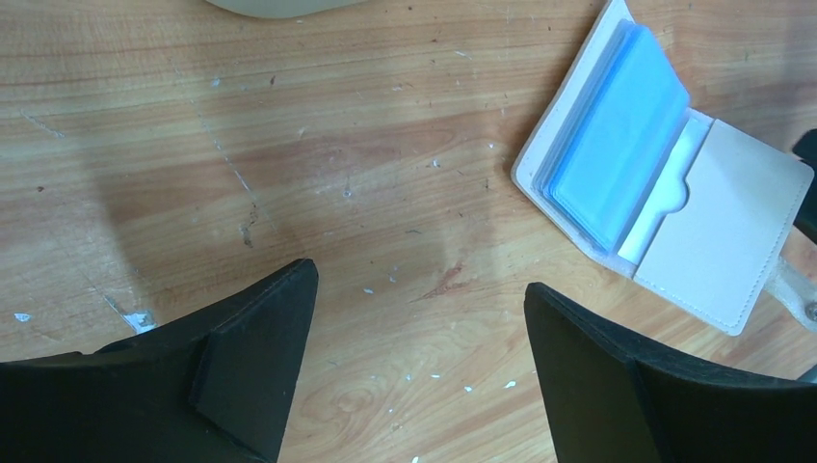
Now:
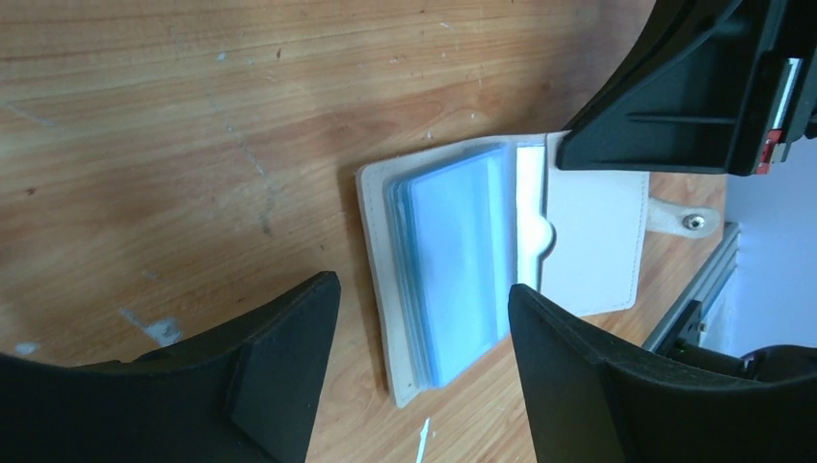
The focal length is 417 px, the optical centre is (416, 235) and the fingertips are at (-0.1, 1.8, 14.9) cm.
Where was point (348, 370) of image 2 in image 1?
[324, 389]
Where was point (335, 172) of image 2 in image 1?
[322, 193]
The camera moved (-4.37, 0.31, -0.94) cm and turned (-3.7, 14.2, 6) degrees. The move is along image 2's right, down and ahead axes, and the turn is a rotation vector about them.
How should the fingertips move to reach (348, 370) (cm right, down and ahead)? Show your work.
Same point in image 1: (324, 389)
Lens distortion: small
Corrected for the turn = (324, 389) rotated by (3.7, -14.2, -6) degrees = (228, 386)
Shift in x = 228 - 348 = -120 px
Pixels from centre = 228 - 416 = -188 px
Depth = (focal length · move right - pixels from centre · move ahead) / shift = (417 · (-4.37) - (-188) · (-0.94)) / (-120) = (-1822.29 - 176.72) / (-120) = -1999.01 / (-120) = 16.7 cm
Right of the camera = (x - centre x) · depth / focal length = (348 - 416) · 16.7 / 417 = -2.7 cm
Down from the camera = (y - centre y) · depth / focal length = (370 - 235) · 16.7 / 417 = 5.4 cm
From the fingertips = (right, down, depth) - fingertips = (-2.7, 5.4, 16.7) - (-0.1, 1.8, 14.9) = (-2.6, 3.6, 1.8) cm
Would closing now pinch that exact spot? no
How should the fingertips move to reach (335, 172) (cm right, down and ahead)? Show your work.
Same point in image 1: (322, 193)
Lens distortion: small
Corrected for the turn = (322, 193) rotated by (3.7, -14.2, -6) degrees = (197, 177)
Shift in x = 197 - 335 = -138 px
Pixels from centre = 197 - 416 = -219 px
Depth = (focal length · move right - pixels from centre · move ahead) / shift = (417 · (-4.37) - (-219) · (-0.94)) / (-138) = (-1822.29 - 205.86) / (-138) = -2028.15 / (-138) = 14.7 cm
Right of the camera = (x - centre x) · depth / focal length = (335 - 416) · 14.7 / 417 = -2.9 cm
Down from the camera = (y - centre y) · depth / focal length = (172 - 235) · 14.7 / 417 = -2.2 cm
From the fingertips = (right, down, depth) - fingertips = (-2.9, -2.2, 14.7) - (-0.1, 1.8, 14.9) = (-2.8, -4.0, -0.2) cm
Would closing now pinch that exact spot? no
